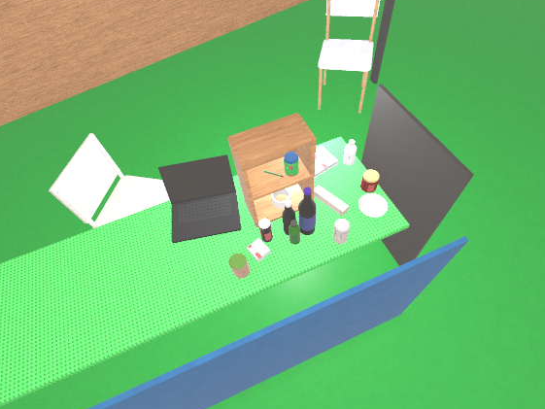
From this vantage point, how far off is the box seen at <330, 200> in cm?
154

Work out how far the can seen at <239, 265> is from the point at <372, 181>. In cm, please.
73

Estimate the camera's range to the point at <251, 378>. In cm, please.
160

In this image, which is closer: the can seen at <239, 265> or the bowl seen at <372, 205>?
can

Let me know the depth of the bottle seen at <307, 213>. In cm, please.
134

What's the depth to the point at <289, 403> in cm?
177

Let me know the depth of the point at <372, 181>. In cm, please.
152

